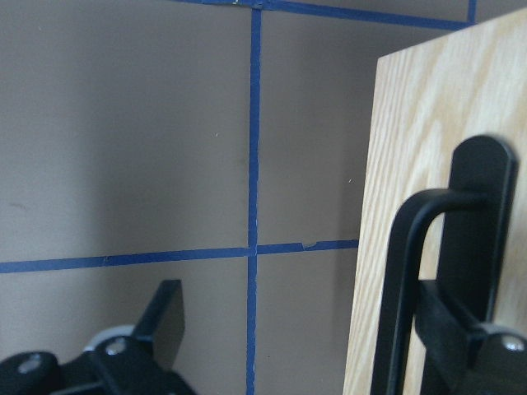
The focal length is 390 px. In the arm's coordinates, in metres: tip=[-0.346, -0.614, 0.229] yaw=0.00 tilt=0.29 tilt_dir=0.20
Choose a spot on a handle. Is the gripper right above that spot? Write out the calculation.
Handle: pixel (403, 288)
Where the gripper would land: (220, 203)
Error right in the picture ~ 0.028 m
Error up in the picture ~ 0.009 m, ignoring height (the point only appears below the landing spot because of the viewpoint)
Picture right, in the arm's axes = (cos(yaw), sin(yaw)) = (cos(0.00), sin(0.00)) = (1.000, 0.000)
Picture up, in the arm's axes = (-sin(yaw), cos(yaw)) = (0.000, 1.000)
Move = error right * picture right + error up * picture up = 0.028 * (1.000, 0.000) + 0.009 * (0.000, 1.000) = (0.028, 0.009) m
Target = tip + move = (-0.346, -0.614) + (0.028, 0.009) = (-0.318, -0.605) m
Length of the move = sqrt(0.028**2 + 0.009**2) = 0.029 m
Lined up (within 0.02 m)? 0.029 >= 0.02, so no
